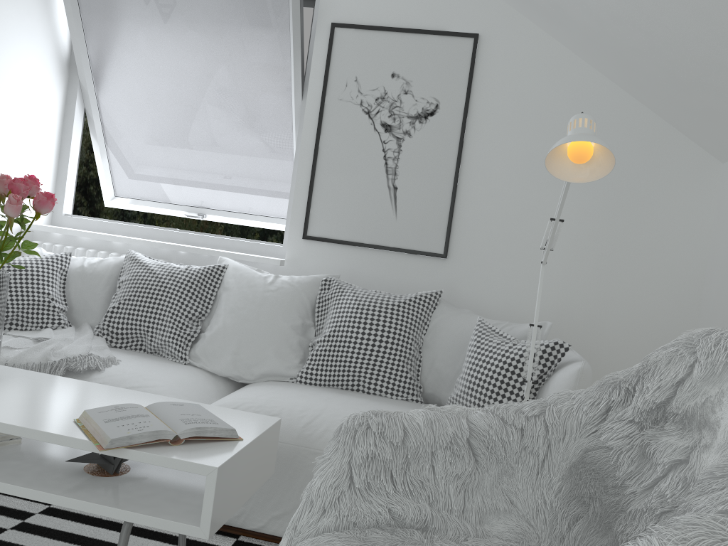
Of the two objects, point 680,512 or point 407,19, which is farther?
point 407,19

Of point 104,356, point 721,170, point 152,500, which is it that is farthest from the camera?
point 721,170

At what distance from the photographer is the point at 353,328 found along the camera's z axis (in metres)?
2.52

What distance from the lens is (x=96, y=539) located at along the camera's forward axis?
198cm

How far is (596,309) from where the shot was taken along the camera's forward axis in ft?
9.53

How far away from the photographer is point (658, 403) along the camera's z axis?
1.23 meters

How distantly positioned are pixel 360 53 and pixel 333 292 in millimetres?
1219

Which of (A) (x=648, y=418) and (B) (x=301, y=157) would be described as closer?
(A) (x=648, y=418)

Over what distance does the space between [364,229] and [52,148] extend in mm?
1820

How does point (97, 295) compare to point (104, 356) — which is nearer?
point (104, 356)

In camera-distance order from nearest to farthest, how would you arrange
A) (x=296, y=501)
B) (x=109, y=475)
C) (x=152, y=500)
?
(x=152, y=500) < (x=109, y=475) < (x=296, y=501)

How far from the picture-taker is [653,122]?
286 cm

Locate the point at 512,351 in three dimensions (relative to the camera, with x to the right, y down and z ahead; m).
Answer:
(0.51, 0.27, 2.14)

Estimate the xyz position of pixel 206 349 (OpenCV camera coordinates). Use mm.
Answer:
(-652, 317, 2612)

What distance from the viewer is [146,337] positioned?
2.70 m

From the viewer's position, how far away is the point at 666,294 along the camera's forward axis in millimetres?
2851

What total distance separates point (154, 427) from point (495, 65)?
2308 mm

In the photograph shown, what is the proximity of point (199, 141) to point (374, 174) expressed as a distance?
113 centimetres

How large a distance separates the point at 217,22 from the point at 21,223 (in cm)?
191

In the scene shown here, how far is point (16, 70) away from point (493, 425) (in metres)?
2.99

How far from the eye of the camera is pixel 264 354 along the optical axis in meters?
2.55

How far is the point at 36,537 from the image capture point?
195 centimetres

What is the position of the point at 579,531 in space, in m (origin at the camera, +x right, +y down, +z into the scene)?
(0.42, 0.51, 1.24)
